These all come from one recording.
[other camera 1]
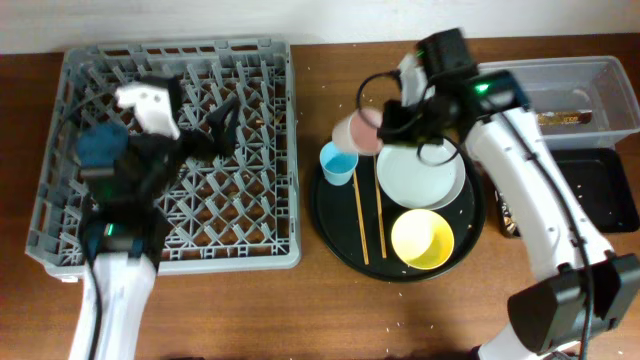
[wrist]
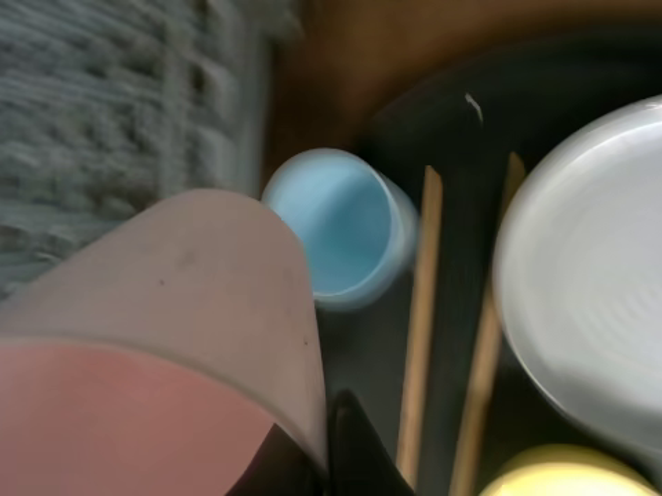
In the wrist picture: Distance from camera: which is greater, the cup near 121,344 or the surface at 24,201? the surface at 24,201
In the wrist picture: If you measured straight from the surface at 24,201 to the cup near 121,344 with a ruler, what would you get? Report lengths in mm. 481 mm
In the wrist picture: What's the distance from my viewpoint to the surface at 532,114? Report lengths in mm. 263 mm
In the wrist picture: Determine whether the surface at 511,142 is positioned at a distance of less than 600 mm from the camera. yes
